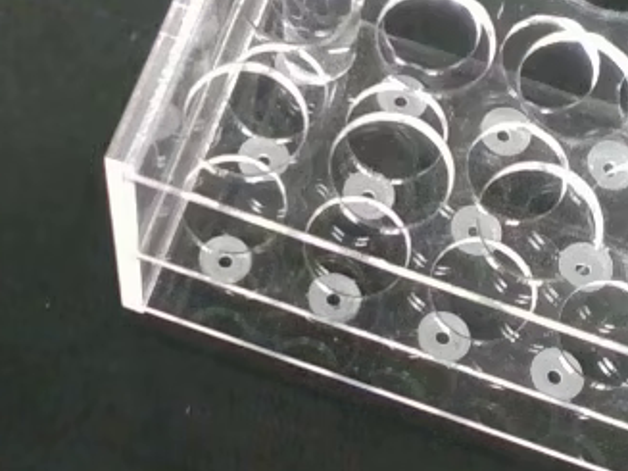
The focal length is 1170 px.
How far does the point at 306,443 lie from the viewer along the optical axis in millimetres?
238

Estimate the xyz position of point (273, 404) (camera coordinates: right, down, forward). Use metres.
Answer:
(-0.008, 0.035, 0.240)

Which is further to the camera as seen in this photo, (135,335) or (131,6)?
(131,6)

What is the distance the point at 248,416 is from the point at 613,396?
7.5cm

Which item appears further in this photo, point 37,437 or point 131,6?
point 131,6

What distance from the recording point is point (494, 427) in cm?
24.3

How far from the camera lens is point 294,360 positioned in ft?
0.795

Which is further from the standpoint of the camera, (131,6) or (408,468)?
(131,6)

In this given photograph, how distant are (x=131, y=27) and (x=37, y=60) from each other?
23mm

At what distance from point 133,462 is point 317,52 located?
89mm

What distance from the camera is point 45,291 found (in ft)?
0.796

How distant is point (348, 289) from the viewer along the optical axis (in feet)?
0.808

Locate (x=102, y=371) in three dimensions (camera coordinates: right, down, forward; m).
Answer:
(-0.043, 0.028, 0.238)

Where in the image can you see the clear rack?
(534, 254)

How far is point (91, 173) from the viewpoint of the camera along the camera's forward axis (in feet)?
0.830

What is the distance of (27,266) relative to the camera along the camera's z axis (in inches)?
9.60

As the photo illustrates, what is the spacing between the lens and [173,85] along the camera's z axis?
189 mm

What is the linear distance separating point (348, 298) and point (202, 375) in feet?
0.113
